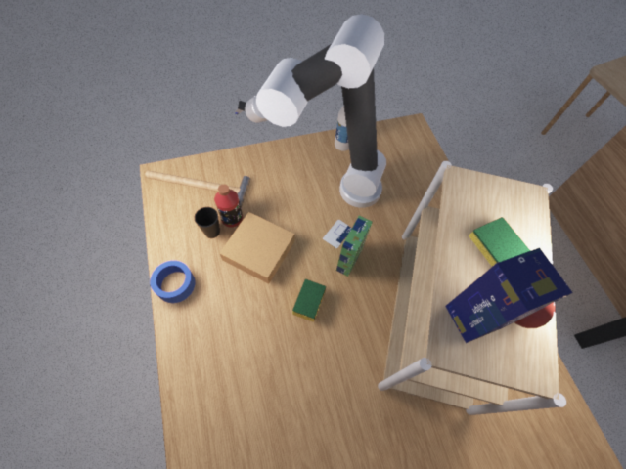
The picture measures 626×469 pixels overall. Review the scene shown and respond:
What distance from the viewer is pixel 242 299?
3.350 ft

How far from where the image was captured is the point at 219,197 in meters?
1.019

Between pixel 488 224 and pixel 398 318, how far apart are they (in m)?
0.384

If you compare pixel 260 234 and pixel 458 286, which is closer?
pixel 458 286

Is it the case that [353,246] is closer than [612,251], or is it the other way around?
[353,246]

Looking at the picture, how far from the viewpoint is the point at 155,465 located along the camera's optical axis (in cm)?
141.8

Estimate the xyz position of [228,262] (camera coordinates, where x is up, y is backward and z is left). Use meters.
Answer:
(-0.079, -1.059, 0.241)

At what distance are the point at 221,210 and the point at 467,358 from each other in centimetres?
71.8

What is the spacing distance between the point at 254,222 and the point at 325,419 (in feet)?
1.811

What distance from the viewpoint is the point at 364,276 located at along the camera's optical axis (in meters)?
1.069

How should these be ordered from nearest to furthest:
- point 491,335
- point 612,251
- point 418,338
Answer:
point 491,335 < point 418,338 < point 612,251

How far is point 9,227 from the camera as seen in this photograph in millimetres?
1859

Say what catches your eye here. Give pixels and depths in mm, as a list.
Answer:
- card (337, 234): 1129 mm
- bottle (228, 206): 1029 mm
- sponge (309, 300): 987 mm
- hammer (200, 183): 1165 mm

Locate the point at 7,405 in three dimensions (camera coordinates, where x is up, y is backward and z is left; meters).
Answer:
(-0.687, -1.490, 1.223)

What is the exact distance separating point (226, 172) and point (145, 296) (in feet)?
2.820

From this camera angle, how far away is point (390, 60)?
2586mm

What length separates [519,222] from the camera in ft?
2.505

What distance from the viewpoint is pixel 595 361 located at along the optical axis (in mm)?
1676
